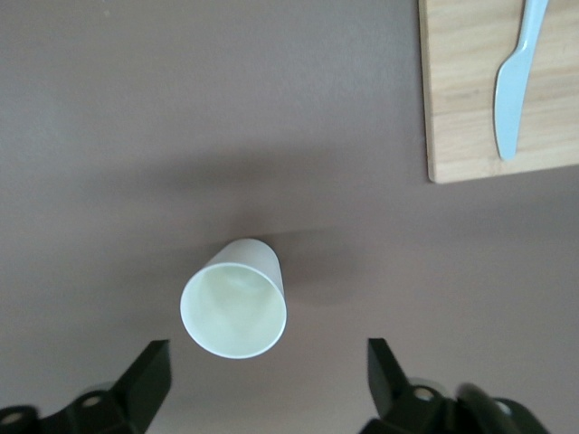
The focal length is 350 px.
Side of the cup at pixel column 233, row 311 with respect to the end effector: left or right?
left

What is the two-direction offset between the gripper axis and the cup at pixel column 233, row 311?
left: 3.7 centimeters; down: 3.4 centimeters

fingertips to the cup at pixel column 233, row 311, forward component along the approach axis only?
12.8 centimeters

